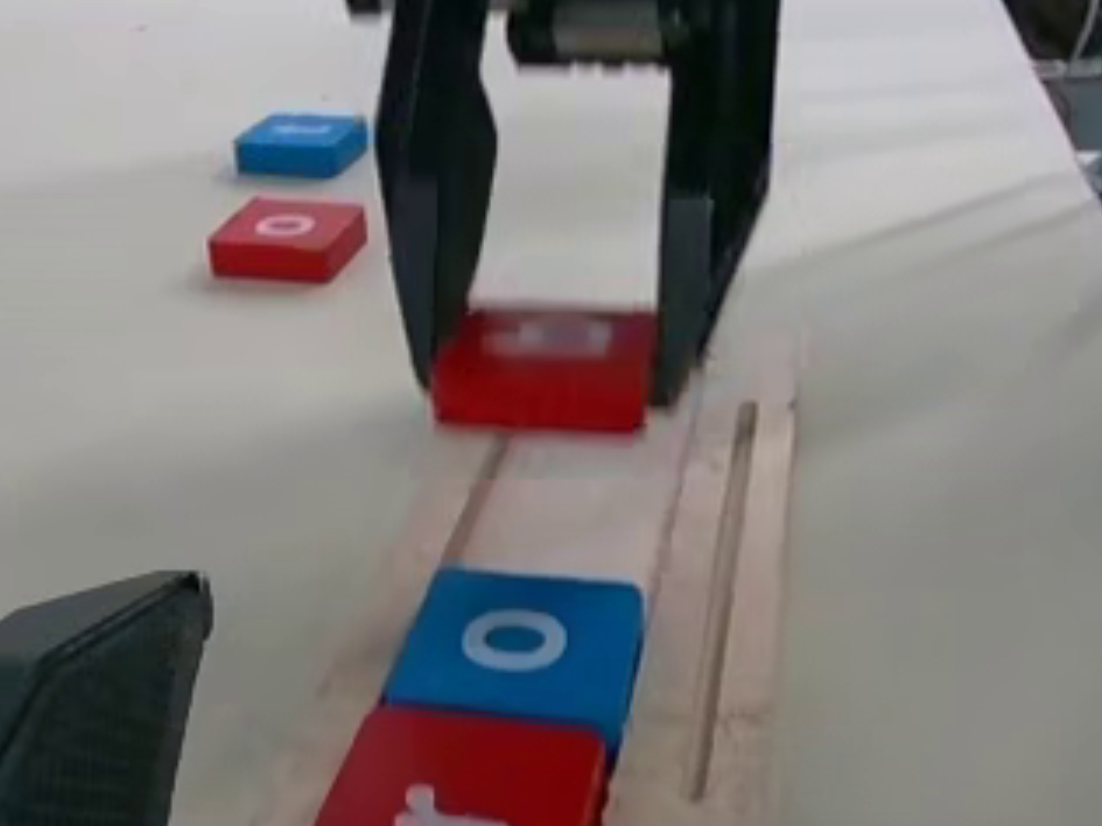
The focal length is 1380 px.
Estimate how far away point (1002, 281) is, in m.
0.33
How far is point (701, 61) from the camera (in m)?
0.20
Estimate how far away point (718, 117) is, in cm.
20.4
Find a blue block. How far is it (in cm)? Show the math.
Location: (533, 649)
Edges: (415, 623), (634, 671)
Size in pixels = √((634 − 415)² + (671 − 623)²) = 224 px
True size ≈ 3.2 cm
Depth = focal length × true size ÷ size in pixels = 1380 × 3.2 ÷ 224 = 19.7 cm
